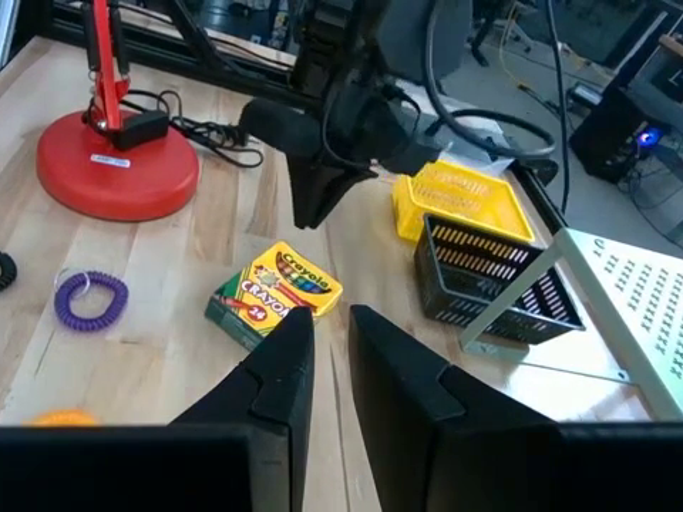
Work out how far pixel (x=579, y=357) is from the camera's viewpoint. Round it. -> 20 inches
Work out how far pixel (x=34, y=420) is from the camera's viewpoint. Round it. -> 10 inches
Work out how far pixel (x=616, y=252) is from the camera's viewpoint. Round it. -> 15 inches
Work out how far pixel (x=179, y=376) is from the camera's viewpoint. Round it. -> 13 inches
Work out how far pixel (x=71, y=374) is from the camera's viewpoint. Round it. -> 12 inches
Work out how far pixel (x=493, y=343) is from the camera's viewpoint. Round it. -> 19 inches
